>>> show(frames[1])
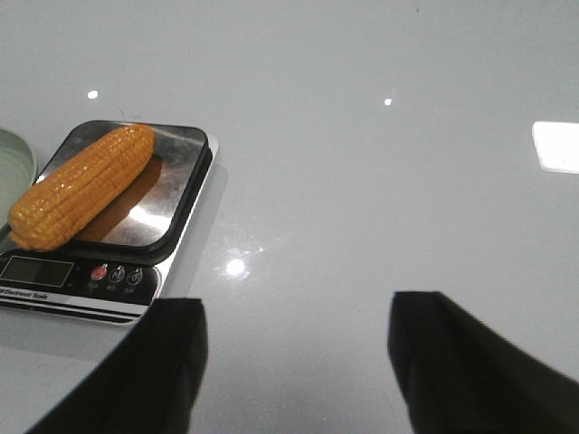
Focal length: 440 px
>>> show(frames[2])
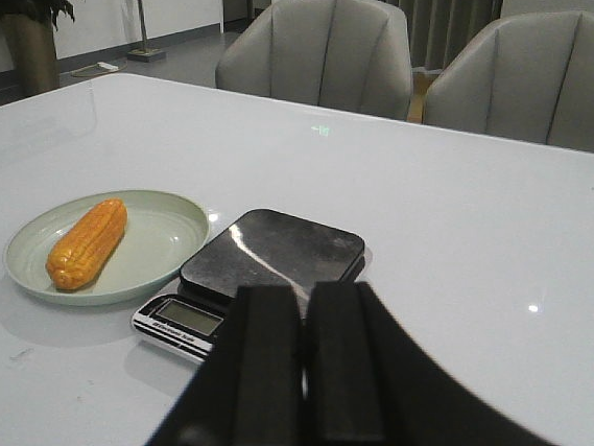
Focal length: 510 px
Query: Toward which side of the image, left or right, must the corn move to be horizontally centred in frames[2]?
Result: right
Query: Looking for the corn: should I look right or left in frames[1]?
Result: left
